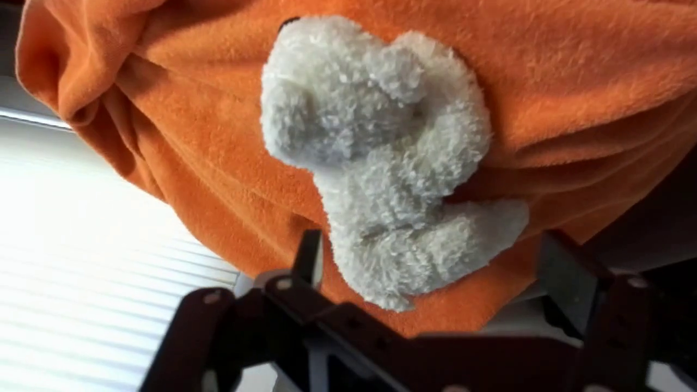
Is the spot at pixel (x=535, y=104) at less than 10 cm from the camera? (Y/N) N
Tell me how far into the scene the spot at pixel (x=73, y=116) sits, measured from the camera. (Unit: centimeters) 36.5 cm
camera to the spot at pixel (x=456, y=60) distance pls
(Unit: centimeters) 18.9 cm
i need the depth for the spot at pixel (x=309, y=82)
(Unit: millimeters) 169 mm
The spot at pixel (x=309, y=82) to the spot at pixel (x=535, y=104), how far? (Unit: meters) 0.109 m
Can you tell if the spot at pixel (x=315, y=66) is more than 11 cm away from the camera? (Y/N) Y
